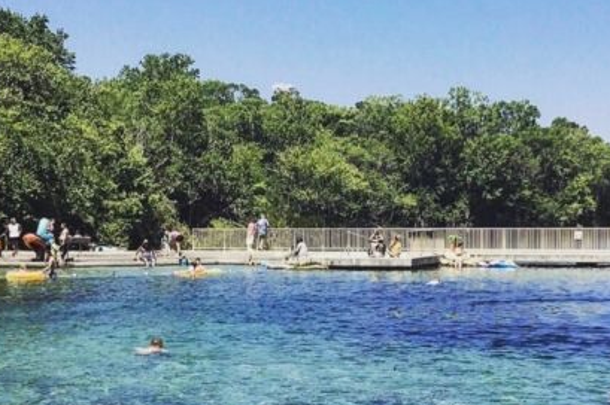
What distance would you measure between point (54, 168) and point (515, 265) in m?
24.7

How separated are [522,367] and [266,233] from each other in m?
37.8

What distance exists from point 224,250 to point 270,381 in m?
40.1

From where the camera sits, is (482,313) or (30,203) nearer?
(482,313)

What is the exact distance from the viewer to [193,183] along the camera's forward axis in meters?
75.9

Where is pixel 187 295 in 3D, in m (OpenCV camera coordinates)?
(-4.27, 3.38, 38.90)

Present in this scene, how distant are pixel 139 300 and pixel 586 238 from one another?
29441mm

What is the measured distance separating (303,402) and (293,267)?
34.4m

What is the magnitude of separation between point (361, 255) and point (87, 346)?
3154cm

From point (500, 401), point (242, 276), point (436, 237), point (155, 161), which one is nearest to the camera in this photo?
point (500, 401)

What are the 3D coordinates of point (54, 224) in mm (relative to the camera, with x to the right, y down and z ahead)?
(-13839, 1190, 58856)

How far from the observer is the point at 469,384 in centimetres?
2082

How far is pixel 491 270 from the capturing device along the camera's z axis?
53.5 meters

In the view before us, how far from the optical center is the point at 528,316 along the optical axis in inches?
1317

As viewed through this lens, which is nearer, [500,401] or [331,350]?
[500,401]

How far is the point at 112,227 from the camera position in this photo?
202 feet

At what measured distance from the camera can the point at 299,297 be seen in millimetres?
39257

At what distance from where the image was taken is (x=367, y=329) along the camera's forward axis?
2950cm

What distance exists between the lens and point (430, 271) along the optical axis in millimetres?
52738

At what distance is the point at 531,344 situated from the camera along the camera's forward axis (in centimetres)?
2695

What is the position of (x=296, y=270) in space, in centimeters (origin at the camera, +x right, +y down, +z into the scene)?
(-45, 331, 5263)

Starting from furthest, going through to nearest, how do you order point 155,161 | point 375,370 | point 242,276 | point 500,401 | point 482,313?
point 155,161 > point 242,276 > point 482,313 > point 375,370 > point 500,401

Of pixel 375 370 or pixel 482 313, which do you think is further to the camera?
pixel 482 313
